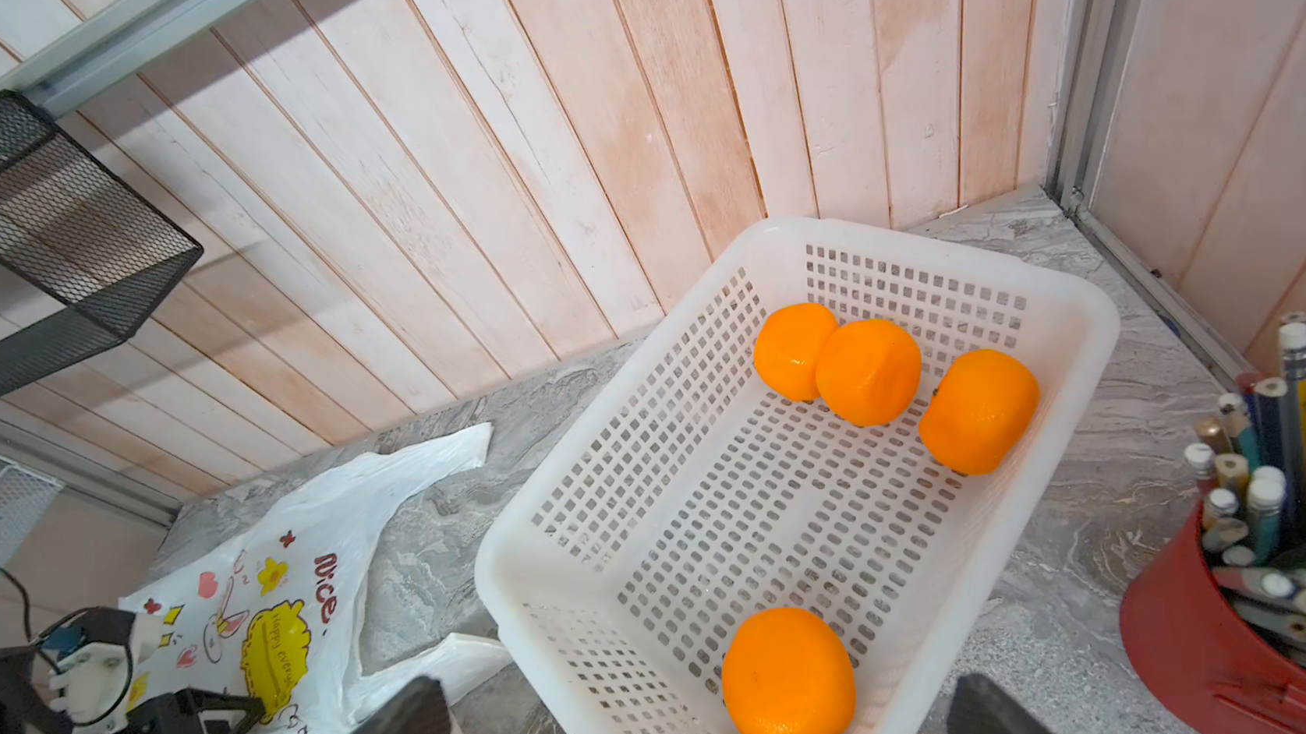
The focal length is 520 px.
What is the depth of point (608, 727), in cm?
26.1
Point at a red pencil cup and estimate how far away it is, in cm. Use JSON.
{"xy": [1240, 652], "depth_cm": 19.5}
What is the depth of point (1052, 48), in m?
0.425
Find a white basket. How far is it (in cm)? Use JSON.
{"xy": [1102, 328], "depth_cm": 27.9}
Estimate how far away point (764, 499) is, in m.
0.408
